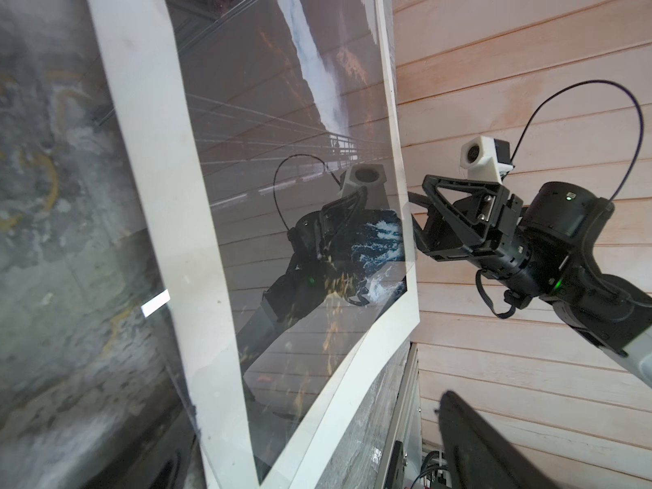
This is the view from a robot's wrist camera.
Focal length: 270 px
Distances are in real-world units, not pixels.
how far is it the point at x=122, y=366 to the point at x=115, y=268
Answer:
Approx. 3 centimeters.
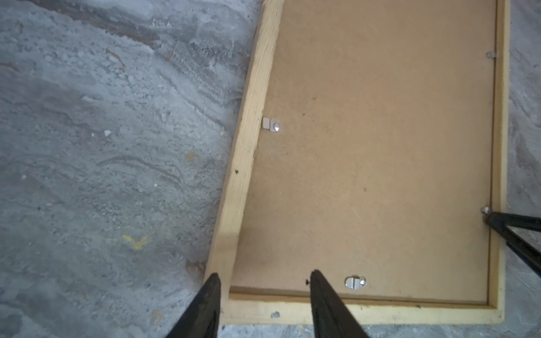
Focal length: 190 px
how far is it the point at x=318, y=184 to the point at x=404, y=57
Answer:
Approx. 16 centimeters.
